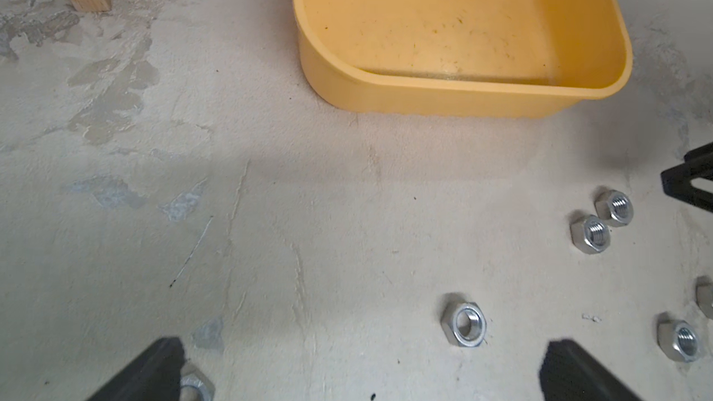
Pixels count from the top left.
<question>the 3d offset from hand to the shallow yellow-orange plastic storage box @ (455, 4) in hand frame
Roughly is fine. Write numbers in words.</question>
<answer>Seven centimetres to the right, four centimetres up, twenty-eight centimetres forward.</answer>
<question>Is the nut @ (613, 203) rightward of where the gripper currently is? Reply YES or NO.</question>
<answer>YES.</answer>
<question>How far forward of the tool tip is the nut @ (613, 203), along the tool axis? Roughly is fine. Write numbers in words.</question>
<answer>Eighteen centimetres.</answer>
